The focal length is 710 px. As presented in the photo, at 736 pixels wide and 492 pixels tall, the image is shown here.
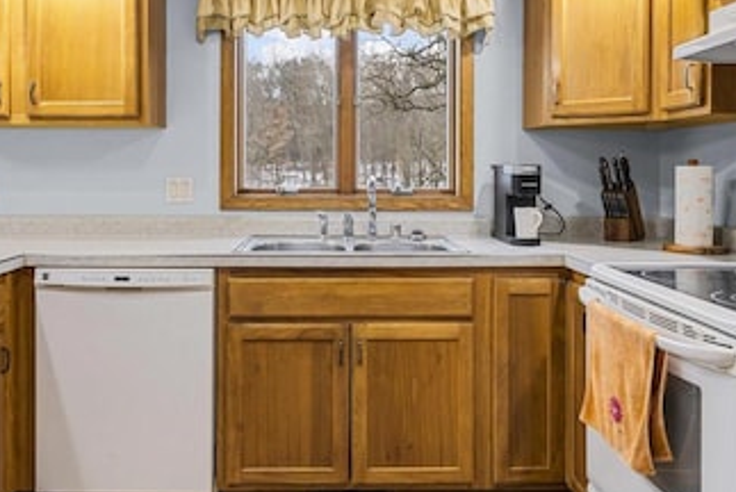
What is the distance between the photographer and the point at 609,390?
1.86m

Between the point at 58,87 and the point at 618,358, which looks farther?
the point at 58,87

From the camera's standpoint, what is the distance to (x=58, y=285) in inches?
93.5

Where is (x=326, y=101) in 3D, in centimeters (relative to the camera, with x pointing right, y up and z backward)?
(-18, 63, -303)

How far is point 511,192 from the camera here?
8.86ft

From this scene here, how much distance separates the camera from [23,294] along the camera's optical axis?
2.39 meters

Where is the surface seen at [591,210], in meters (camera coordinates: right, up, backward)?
(0.94, 0.16, -3.05)

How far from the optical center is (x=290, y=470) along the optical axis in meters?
2.50

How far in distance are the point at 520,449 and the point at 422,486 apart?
36cm

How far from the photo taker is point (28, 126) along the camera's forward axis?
269cm

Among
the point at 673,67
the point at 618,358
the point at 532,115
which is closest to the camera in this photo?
the point at 618,358

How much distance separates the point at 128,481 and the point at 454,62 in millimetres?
2054

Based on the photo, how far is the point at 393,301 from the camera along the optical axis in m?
2.45

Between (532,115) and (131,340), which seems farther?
(532,115)

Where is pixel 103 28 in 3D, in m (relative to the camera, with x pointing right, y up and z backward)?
(-0.99, 0.81, -2.54)

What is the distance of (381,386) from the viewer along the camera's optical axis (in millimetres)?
2482

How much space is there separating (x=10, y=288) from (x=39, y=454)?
0.57 metres

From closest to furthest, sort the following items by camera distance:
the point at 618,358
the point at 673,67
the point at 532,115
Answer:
the point at 618,358
the point at 673,67
the point at 532,115

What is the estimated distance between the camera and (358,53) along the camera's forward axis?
9.83ft

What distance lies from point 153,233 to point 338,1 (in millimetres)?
1230

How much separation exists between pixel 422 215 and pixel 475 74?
0.64 meters

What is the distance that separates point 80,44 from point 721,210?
2.44 metres

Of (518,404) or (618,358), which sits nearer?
(618,358)
